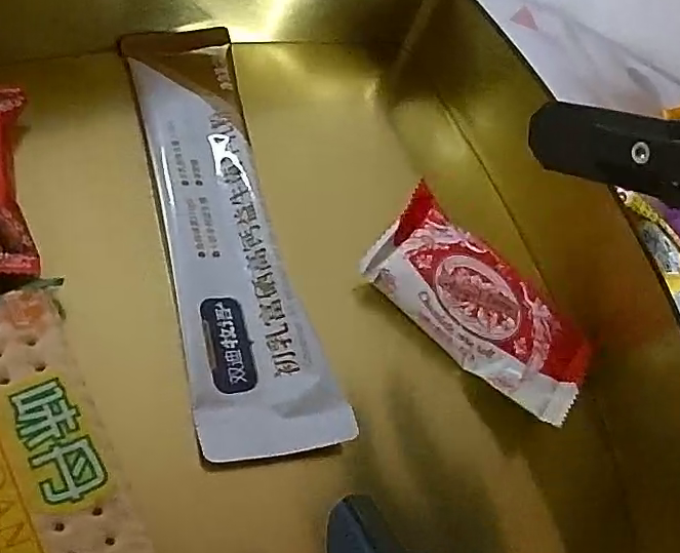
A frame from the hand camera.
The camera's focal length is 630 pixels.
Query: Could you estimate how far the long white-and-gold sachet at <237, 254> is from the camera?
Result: approximately 0.20 m
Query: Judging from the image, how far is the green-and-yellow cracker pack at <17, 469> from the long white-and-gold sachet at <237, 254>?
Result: approximately 0.10 m
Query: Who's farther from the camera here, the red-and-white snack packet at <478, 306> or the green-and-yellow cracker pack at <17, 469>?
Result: the red-and-white snack packet
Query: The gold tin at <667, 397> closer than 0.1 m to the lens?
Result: no
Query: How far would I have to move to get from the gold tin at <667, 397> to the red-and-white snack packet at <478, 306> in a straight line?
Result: approximately 0.08 m
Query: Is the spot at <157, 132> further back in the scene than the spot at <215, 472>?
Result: yes
